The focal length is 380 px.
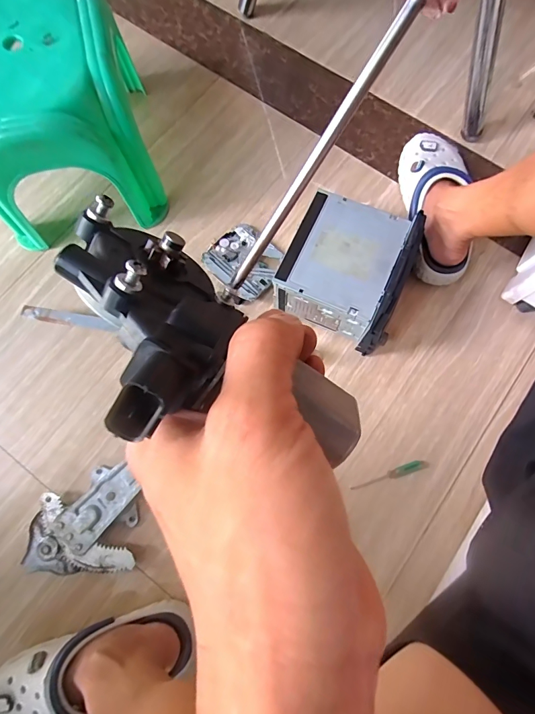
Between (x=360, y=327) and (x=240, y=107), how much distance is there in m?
0.496

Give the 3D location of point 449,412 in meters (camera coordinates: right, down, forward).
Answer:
(0.299, 0.091, 0.631)

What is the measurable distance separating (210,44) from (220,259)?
466mm

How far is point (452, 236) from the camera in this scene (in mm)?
580

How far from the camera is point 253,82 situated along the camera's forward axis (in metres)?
0.750

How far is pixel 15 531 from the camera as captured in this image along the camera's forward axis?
57.3 centimetres

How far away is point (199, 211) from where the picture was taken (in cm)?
70.7

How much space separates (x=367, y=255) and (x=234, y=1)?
62.2cm

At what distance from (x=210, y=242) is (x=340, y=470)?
0.444m

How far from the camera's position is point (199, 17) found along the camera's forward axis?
2.534 feet

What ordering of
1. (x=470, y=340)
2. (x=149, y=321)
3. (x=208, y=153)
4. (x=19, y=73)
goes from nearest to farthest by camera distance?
(x=149, y=321) < (x=19, y=73) < (x=470, y=340) < (x=208, y=153)

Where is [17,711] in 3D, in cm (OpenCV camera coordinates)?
(-30.8, 43.7, 47.3)

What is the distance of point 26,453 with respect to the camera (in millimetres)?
611

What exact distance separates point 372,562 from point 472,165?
72.7 centimetres

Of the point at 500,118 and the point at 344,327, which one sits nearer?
the point at 344,327

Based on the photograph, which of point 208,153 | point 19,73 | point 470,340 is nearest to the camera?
point 19,73

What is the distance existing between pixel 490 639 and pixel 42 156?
72.9 cm

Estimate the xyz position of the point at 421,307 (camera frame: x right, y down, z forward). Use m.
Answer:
(0.269, -0.086, 0.670)

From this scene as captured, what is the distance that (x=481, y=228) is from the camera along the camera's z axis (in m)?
0.523

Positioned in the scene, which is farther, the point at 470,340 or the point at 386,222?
the point at 470,340

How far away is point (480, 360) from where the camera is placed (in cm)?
64.0

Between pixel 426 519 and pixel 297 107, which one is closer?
pixel 426 519

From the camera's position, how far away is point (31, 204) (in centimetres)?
68.3
